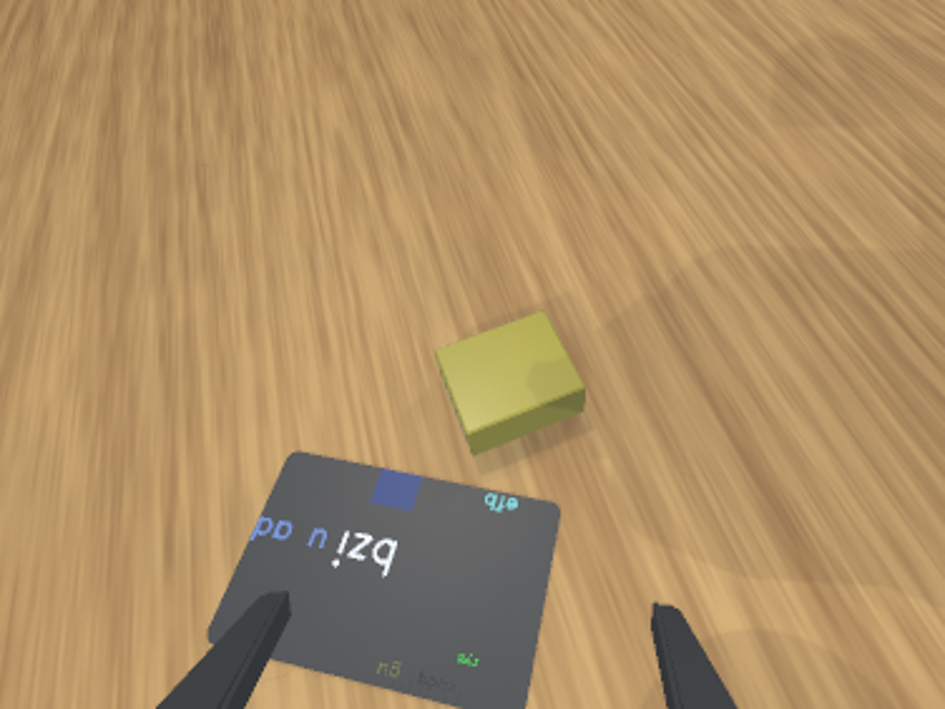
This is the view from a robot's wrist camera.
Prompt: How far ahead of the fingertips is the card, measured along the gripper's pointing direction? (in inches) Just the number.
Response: 2.5

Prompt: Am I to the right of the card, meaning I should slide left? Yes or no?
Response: yes

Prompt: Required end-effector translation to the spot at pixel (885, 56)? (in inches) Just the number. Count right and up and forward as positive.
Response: [7.0, 3.7, 10.2]

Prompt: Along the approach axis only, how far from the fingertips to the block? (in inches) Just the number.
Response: 3.8

